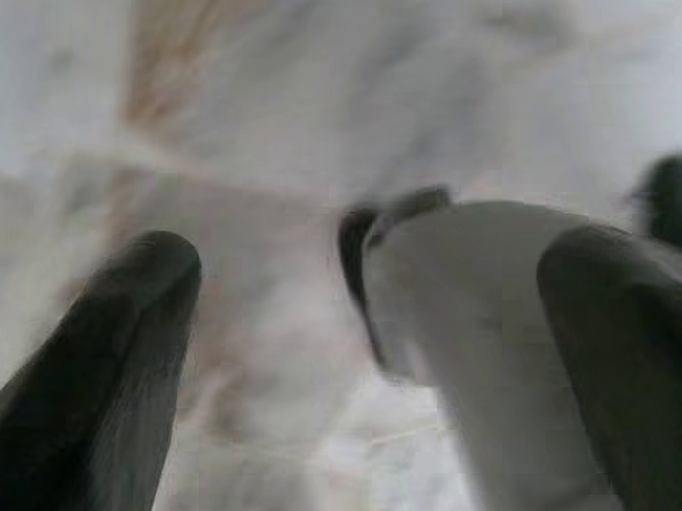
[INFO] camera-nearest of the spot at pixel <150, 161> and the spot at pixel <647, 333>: spot at pixel <647, 333>
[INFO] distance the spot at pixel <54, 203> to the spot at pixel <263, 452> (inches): 15
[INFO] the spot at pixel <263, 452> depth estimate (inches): 26
